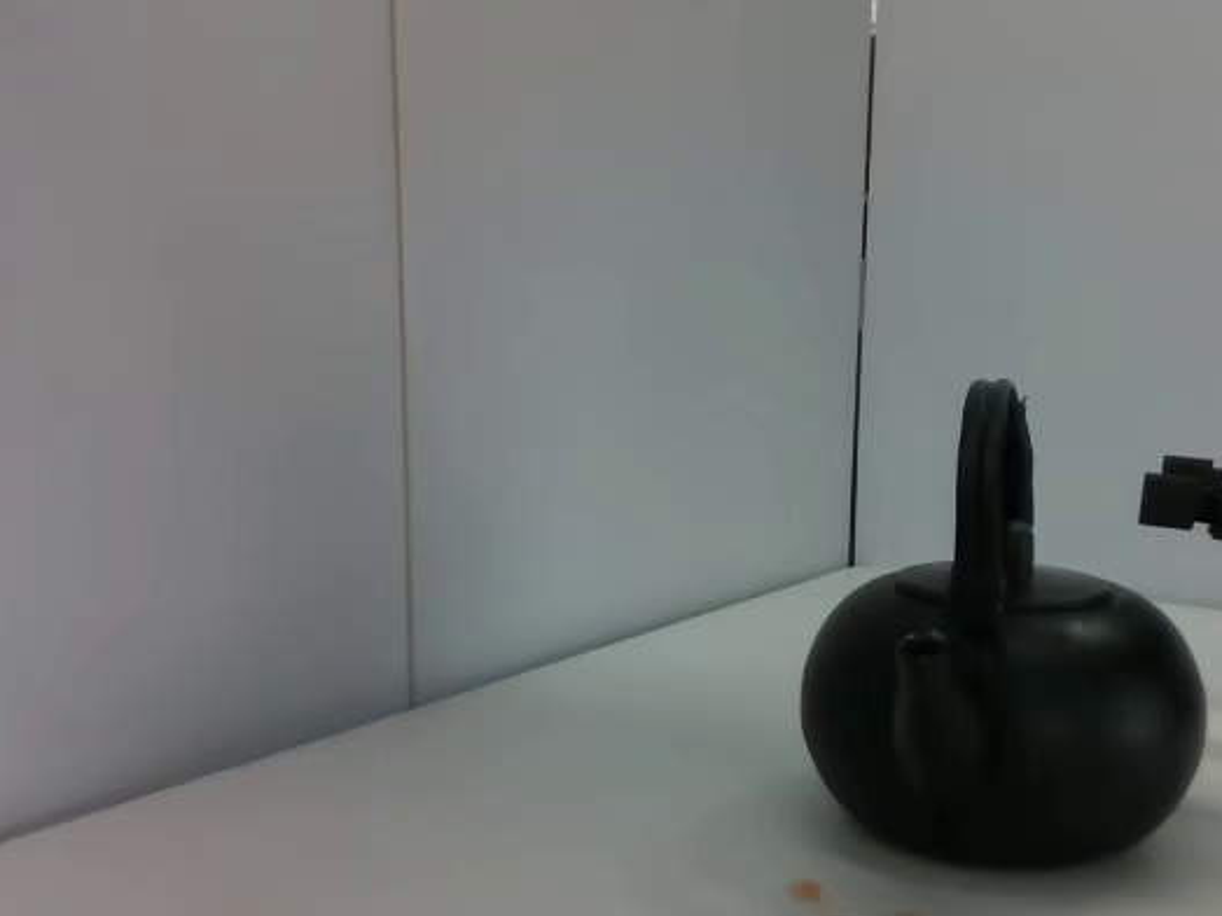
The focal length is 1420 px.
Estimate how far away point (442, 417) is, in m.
0.644
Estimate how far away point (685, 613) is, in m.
0.831
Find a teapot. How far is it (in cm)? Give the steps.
Position in the image: (1005, 711)
Opposite edges: (820, 772), (1103, 582)
Apparent size = sqrt((1103 - 820)**2 + (772 - 582)**2) = 341 px
Physical size ~ 11.4 cm
Distance from the camera = focal length * physical size / apparent size = 1420 * 11.4 / 341 = 47.5 cm
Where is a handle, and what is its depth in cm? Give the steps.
Position in the image: (989, 571)
Opposite edges: (988, 628), (1003, 381)
Apparent size = sqrt((1003 - 988)**2 + (628 - 381)**2) = 247 px
Physical size ~ 8.2 cm
Distance from the camera = focal length * physical size / apparent size = 1420 * 8.2 / 247 = 47.1 cm
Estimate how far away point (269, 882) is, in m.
0.464
